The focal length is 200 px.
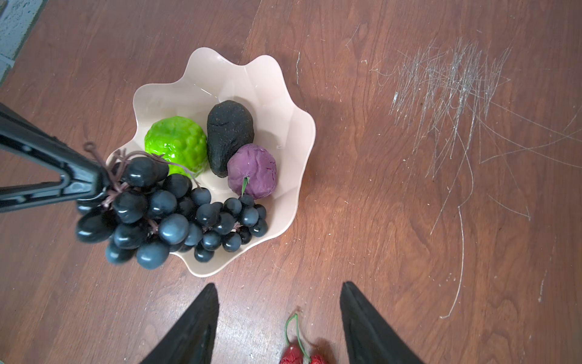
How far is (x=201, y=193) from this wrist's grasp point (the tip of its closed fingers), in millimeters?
130

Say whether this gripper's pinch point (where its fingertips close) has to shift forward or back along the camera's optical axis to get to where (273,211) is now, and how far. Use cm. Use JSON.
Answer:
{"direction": "forward", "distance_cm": 13.5}

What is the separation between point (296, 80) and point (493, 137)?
25.8 centimetres

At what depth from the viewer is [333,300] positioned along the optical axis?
23.9 centimetres

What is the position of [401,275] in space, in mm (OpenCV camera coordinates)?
(139, 105, 233)

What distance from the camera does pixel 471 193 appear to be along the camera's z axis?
23.8 centimetres

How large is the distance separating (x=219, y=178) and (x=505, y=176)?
35.1 cm

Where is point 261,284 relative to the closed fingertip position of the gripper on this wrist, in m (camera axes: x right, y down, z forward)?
(-0.022, 0.076, 0.163)

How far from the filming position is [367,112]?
279mm

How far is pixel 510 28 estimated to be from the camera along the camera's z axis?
269 millimetres

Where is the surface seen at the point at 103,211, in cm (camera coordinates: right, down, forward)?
(-12.4, 2.3, 14.4)

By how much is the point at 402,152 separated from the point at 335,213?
11.3 centimetres

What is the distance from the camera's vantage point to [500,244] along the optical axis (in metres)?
0.223

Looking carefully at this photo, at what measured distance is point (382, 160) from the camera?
0.263m

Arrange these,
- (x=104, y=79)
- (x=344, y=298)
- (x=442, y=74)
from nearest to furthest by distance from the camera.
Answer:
(x=344, y=298) → (x=442, y=74) → (x=104, y=79)

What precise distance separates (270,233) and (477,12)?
39.6cm

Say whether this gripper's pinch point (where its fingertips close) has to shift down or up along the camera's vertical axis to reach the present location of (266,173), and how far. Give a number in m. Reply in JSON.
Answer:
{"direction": "up", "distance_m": 0.054}

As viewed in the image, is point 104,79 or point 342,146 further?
point 104,79

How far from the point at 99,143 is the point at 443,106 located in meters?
0.533

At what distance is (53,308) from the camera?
30.5 centimetres

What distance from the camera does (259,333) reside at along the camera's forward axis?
24.6 cm

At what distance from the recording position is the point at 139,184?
155 mm

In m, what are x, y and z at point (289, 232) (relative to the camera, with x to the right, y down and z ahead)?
(0.012, 0.067, 0.264)

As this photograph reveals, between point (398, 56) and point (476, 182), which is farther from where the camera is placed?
point (398, 56)

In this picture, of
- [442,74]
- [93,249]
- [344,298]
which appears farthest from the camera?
[93,249]

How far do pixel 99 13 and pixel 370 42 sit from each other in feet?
1.786

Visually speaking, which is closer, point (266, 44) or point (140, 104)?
point (140, 104)
